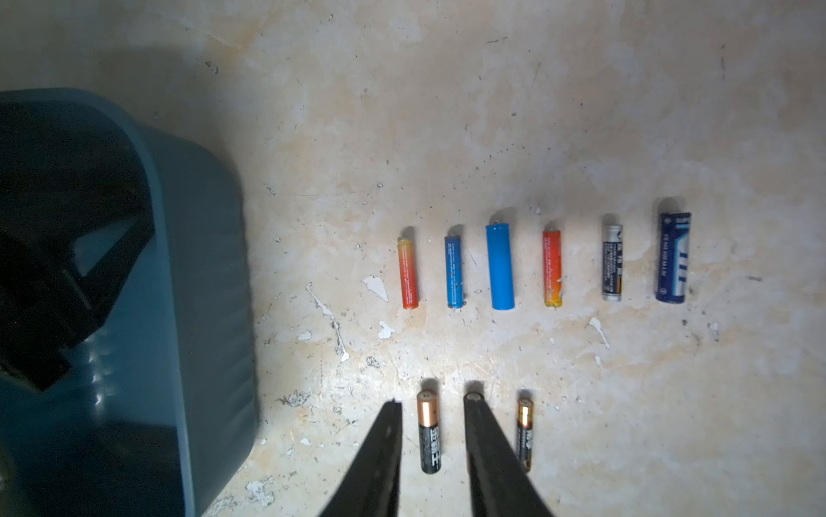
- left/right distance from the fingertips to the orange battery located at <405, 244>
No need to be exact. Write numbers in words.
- left by eleven millimetres
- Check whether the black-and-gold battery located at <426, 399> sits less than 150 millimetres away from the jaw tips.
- yes
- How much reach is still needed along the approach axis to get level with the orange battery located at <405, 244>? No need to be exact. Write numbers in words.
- one hundred two millimetres
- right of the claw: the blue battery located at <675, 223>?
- yes
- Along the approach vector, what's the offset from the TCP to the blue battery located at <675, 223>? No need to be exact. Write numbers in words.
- eighty-eight millimetres
